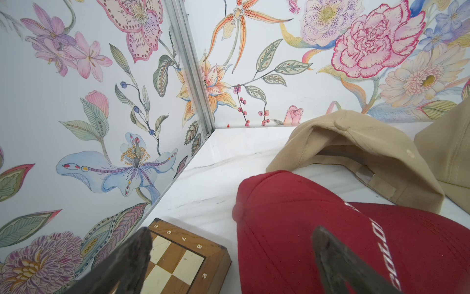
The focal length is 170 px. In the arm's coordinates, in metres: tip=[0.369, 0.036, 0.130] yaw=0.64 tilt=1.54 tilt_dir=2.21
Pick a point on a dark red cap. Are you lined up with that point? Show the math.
Dark red cap: at (412, 244)
Going straight down, the gripper lands: below the image
Offset right in the image ~ 0.152 m
Offset up in the image ~ 0.032 m
Image right, in the arm's axes = (cos(yaw), sin(yaw)) = (cos(0.64), sin(0.64)) = (0.802, 0.597)
Image up, in the arm's axes = (-sin(yaw), cos(yaw)) = (-0.597, 0.802)
Move = offset right * image right + offset up * image up = 0.152 * (0.802, 0.597) + 0.032 * (-0.597, 0.802) = (0.103, 0.116) m
Target = tip + move = (0.369, 0.036) + (0.103, 0.116) = (0.472, 0.152) m
Length of the move = sqrt(0.103**2 + 0.116**2) = 0.155 m
Lined up (within 0.02 m)? 0.155 >= 0.02, so no
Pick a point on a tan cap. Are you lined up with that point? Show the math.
Tan cap: at (372, 146)
Going straight down, the gripper lands: below the image
Offset right in the image ~ 0.144 m
Offset up in the image ~ 0.090 m
Image right, in the arm's axes = (cos(yaw), sin(yaw)) = (cos(0.64), sin(0.64)) = (0.802, 0.597)
Image up, in the arm's axes = (-sin(yaw), cos(yaw)) = (-0.597, 0.802)
Move = offset right * image right + offset up * image up = 0.144 * (0.802, 0.597) + 0.090 * (-0.597, 0.802) = (0.062, 0.158) m
Target = tip + move = (0.369, 0.036) + (0.062, 0.158) = (0.431, 0.194) m
Length of the move = sqrt(0.062**2 + 0.158**2) = 0.170 m
Lined up (within 0.02 m)? 0.170 >= 0.02, so no
